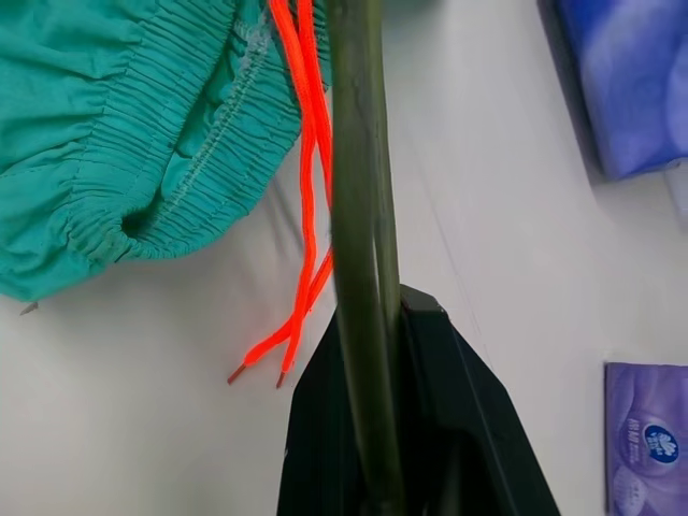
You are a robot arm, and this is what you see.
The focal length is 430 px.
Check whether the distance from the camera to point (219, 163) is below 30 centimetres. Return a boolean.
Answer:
True
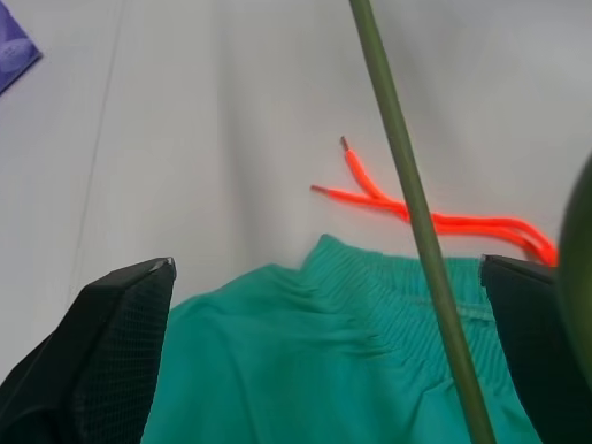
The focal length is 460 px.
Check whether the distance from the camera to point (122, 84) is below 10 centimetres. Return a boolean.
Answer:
False
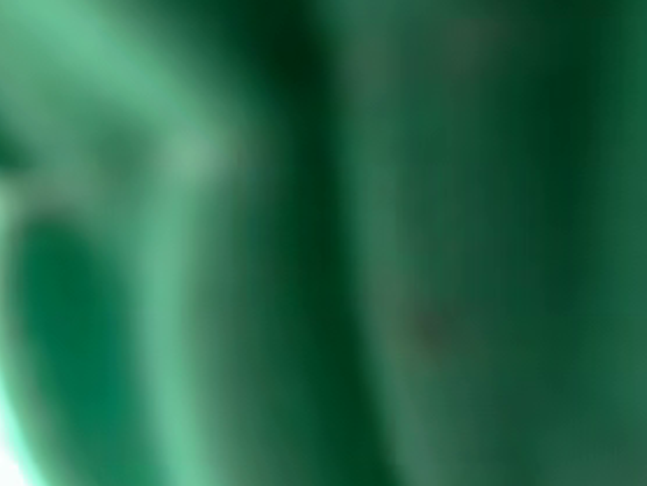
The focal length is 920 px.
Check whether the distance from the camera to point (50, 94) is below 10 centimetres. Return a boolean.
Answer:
True
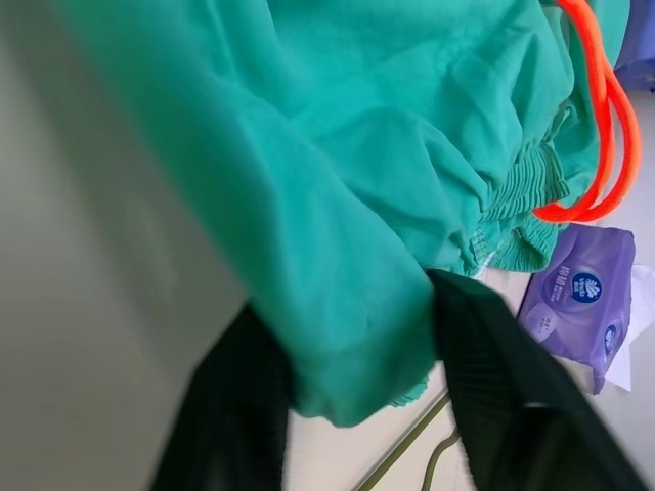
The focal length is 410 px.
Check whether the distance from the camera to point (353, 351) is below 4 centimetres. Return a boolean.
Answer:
False
